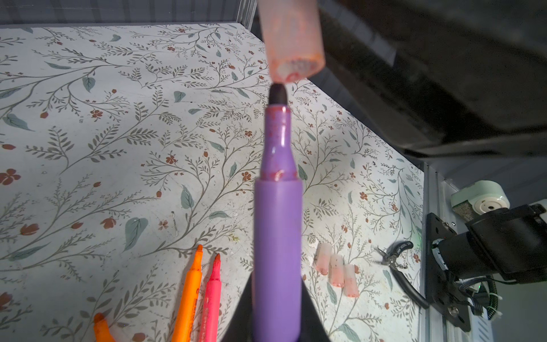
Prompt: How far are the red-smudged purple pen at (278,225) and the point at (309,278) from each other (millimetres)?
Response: approx. 229 mm

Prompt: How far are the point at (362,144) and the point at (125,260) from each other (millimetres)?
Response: approx. 498 mm

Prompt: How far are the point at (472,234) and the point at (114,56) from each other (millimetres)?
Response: approx. 652 mm

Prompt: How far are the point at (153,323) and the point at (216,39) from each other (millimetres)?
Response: approx. 553 mm

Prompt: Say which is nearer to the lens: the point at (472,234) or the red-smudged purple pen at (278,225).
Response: the red-smudged purple pen at (278,225)

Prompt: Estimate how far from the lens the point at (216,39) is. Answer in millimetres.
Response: approx. 497 mm

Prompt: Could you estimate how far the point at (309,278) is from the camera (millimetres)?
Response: approx. 247 mm

